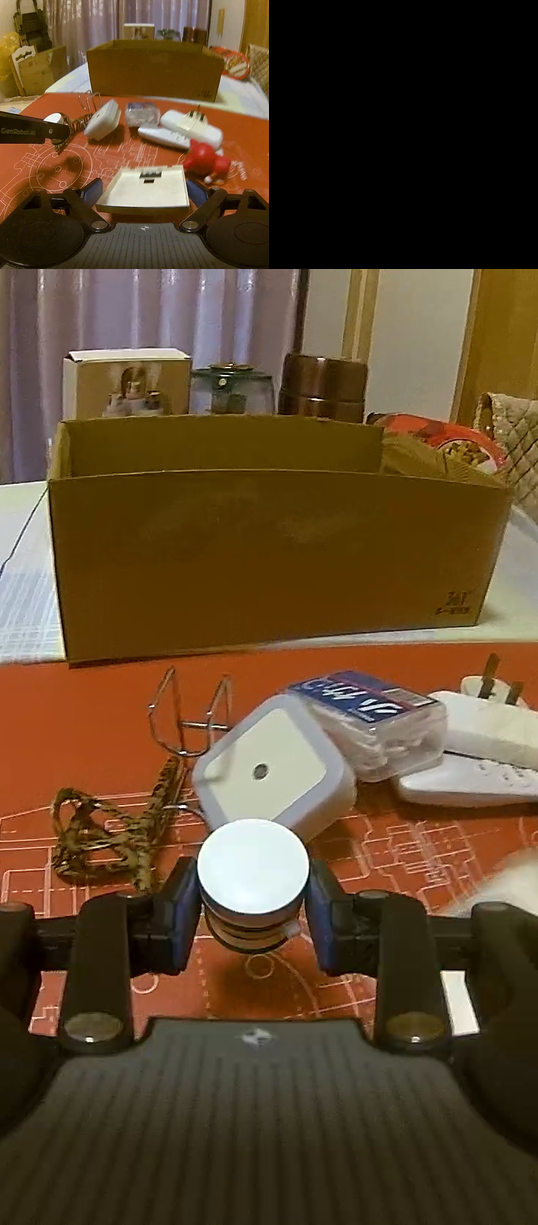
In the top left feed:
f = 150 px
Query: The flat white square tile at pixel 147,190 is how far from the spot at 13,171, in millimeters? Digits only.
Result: 250
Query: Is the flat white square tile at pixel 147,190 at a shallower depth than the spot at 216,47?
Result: Yep.
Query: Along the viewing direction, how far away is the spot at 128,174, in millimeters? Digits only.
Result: 156
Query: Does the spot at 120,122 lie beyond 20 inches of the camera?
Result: Nope.
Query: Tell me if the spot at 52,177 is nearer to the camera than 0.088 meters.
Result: Nope.
